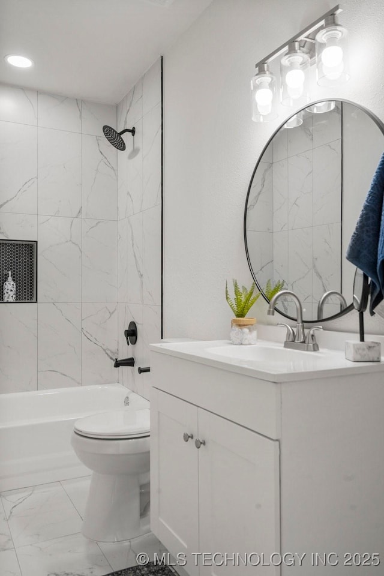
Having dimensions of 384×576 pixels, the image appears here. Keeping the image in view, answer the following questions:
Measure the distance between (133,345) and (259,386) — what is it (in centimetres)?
208

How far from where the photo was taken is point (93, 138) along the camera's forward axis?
340 centimetres

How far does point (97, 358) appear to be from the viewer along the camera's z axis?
11.1 ft

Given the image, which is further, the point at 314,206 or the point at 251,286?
the point at 251,286

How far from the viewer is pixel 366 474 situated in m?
1.22

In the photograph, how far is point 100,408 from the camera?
323 cm

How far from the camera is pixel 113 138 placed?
9.89 feet

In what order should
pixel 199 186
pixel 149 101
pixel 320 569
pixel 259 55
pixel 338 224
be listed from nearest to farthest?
1. pixel 320 569
2. pixel 338 224
3. pixel 259 55
4. pixel 199 186
5. pixel 149 101

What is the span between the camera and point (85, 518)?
205 cm

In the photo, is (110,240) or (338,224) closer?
(338,224)

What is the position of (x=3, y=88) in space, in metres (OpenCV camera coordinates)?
(-1.27, -1.35, 3.13)

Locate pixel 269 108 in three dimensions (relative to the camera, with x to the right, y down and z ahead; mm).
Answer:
(302, -697, 1803)

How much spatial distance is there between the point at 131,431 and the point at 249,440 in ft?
3.07

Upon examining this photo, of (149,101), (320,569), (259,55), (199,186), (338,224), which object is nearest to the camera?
(320,569)

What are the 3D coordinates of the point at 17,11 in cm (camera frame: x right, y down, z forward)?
(-87, -138, 230)

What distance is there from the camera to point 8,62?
2826 mm

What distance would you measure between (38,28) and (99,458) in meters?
2.20

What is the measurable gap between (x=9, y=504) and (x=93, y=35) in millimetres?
2506

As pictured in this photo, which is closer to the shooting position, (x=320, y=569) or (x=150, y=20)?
(x=320, y=569)

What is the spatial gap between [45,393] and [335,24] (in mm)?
2684

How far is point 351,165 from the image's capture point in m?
1.50

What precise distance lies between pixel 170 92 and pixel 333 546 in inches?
94.2

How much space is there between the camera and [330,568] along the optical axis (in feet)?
3.88
